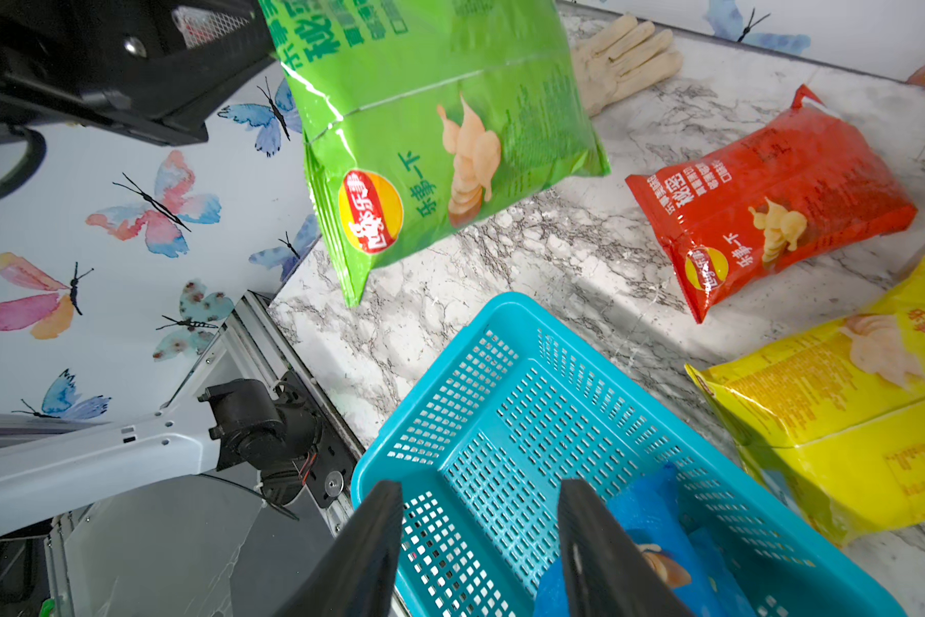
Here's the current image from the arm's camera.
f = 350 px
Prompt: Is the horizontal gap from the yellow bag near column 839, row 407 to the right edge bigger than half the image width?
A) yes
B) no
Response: B) no

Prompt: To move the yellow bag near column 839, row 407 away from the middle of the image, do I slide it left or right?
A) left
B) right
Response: B) right

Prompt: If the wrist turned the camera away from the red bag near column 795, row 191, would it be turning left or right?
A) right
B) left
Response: B) left

